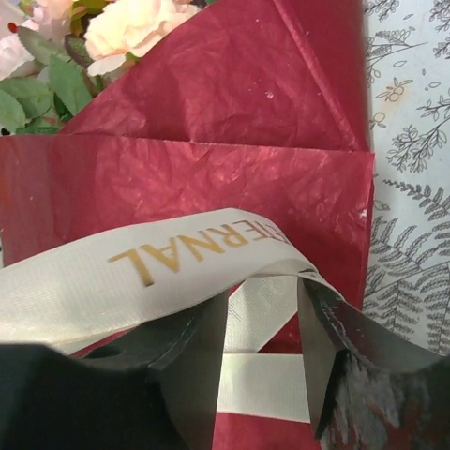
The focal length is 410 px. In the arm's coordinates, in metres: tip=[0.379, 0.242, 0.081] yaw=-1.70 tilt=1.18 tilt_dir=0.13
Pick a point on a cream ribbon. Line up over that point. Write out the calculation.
Cream ribbon: at (140, 271)
Going straight down, the gripper lands at: (262, 279)
Error right in the picture: about -0.001 m
Error up in the picture: about -0.003 m
Picture right, in the arm's axes = (cos(yaw), sin(yaw)) = (cos(-1.70), sin(-1.70)) = (-0.129, -0.992)
Picture up, in the arm's axes = (-sin(yaw), cos(yaw)) = (0.992, -0.129)
Move = error right * picture right + error up * picture up = -0.001 * (-0.129, -0.992) + (-0.003) * (0.992, -0.129) = (-0.003, 0.001) m
New position = tip + move = (0.379, 0.242) + (-0.003, 0.001) = (0.376, 0.243) m
Distance to move = sqrt((-0.003)^2 + 0.001^2) = 0.003 m
Lined up already (within 0.02 m)? 0.003 < 0.02, so yes
